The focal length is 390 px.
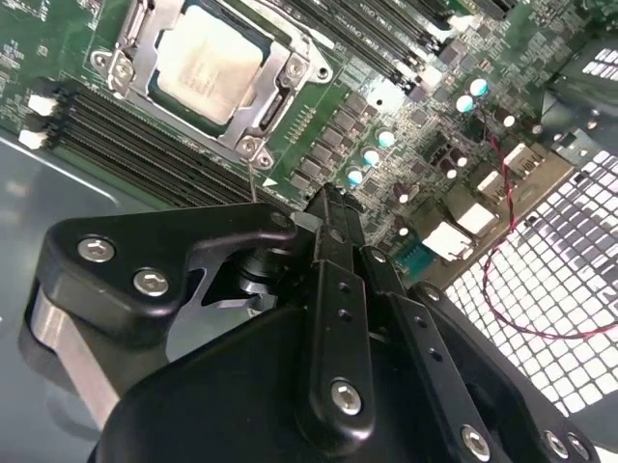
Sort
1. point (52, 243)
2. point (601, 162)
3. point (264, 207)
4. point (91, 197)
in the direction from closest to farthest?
point (52, 243), point (264, 207), point (601, 162), point (91, 197)

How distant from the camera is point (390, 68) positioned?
18.2 cm

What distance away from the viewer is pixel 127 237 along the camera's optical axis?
3.00 inches

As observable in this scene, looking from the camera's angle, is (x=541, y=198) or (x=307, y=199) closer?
(x=541, y=198)

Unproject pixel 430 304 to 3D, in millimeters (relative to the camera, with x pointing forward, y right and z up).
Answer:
(110, 35, -22)

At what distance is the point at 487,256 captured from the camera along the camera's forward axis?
0.642 ft

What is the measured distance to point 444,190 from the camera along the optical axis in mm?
219

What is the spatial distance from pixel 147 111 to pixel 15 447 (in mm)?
335

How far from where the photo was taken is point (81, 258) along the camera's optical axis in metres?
0.07

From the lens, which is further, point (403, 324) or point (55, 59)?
point (55, 59)

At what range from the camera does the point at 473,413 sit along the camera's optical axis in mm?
71

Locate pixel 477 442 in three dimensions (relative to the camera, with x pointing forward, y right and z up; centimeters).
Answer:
(6.4, 2.9, -3.6)

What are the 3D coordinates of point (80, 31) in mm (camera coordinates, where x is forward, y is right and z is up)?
(179, -107, 94)

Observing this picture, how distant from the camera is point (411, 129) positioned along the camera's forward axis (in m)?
0.20

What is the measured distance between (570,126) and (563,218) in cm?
4.9

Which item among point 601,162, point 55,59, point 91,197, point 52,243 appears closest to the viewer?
point 52,243

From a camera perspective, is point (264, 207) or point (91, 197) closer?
point (264, 207)

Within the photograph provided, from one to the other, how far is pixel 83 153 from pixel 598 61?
25.8 cm

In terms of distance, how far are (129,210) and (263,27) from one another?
12.4cm

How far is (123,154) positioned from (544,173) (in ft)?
0.72

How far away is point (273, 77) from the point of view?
0.18 metres

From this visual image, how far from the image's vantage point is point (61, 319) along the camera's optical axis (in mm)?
69

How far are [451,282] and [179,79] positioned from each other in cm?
17.5
